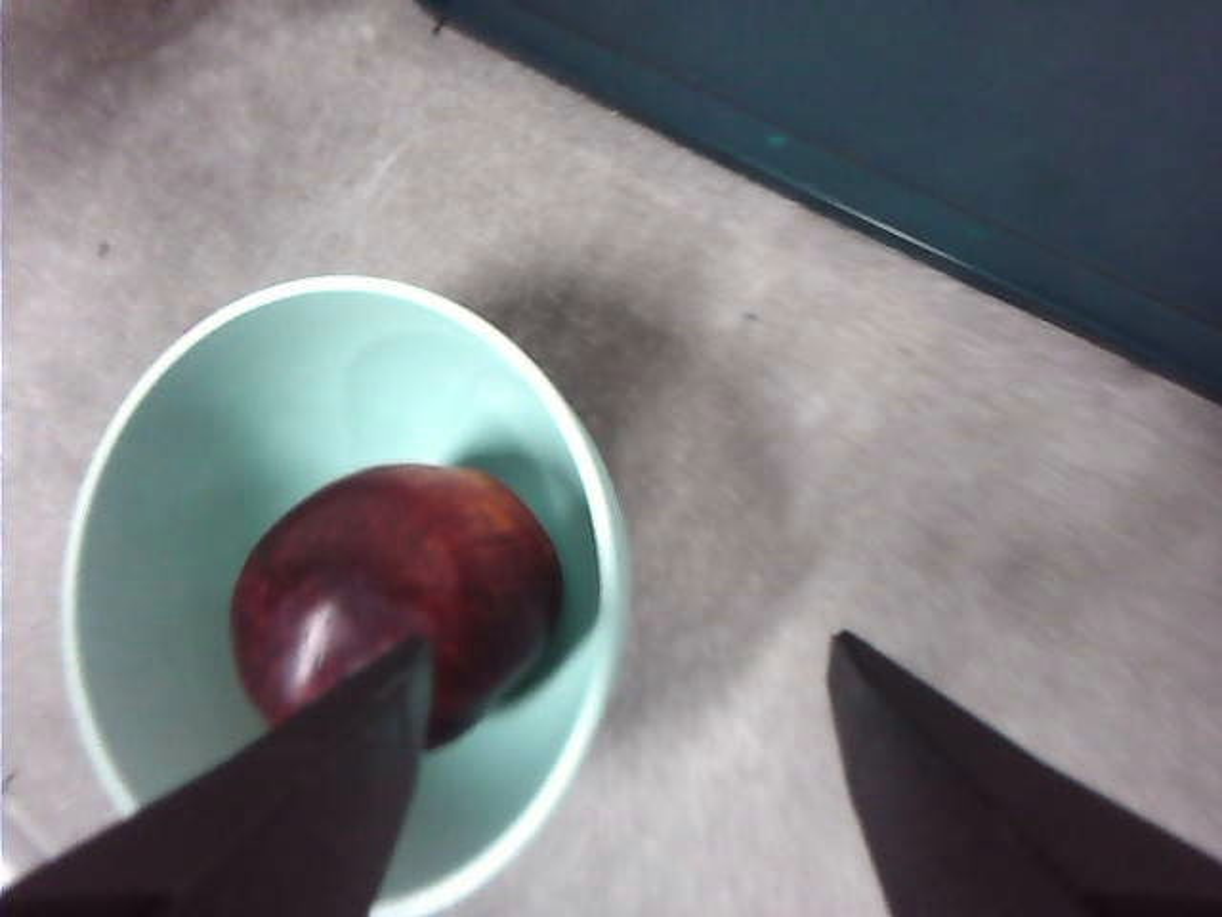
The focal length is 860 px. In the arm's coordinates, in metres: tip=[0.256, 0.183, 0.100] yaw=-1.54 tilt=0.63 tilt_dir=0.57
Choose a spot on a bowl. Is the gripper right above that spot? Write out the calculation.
Bowl: at (354, 411)
Where the gripper would land: (741, 639)
Offset right in the picture ≈ -0.094 m
Offset up in the picture ≈ 0.054 m
Picture right, in the arm's axes = (cos(yaw), sin(yaw)) = (cos(-1.54), sin(-1.54)) = (0.031, -1.000)
Picture up, in the arm's axes = (-sin(yaw), cos(yaw)) = (1.000, 0.031)
Move = offset right × picture right + offset up × picture up = -0.094 × (0.031, -1.000) + 0.054 × (1.000, 0.031) = (0.051, 0.096) m
Goal = tip + move = (0.256, 0.183) + (0.051, 0.096) = (0.307, 0.279) m
Distance to move = √(0.051² + 0.096²) = 0.109 m
Lined up (within 0.02 m)? 0.109 ≥ 0.02, so no
